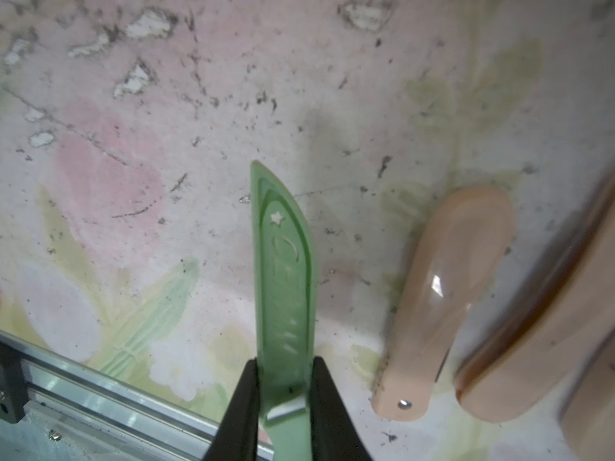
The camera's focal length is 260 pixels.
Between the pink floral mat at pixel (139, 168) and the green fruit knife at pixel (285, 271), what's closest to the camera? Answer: the green fruit knife
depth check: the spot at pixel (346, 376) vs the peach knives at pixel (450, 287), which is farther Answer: the spot at pixel (346, 376)
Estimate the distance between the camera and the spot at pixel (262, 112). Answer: about 89 mm
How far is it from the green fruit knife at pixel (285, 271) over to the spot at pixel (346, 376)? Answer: about 77 mm
